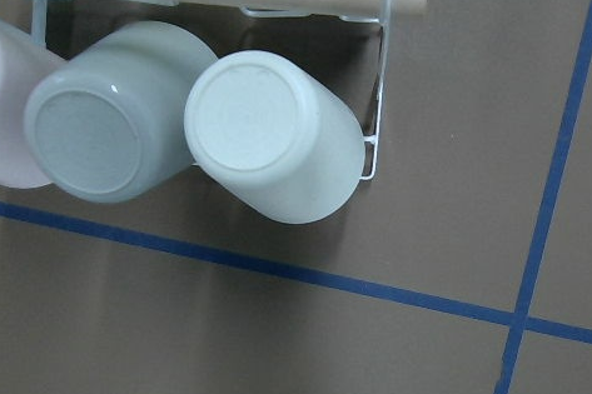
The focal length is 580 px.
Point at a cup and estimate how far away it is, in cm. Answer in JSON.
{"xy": [103, 119], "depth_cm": 23.4}
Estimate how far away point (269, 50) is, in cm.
39.3
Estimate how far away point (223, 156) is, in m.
0.235
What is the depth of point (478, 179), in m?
0.403
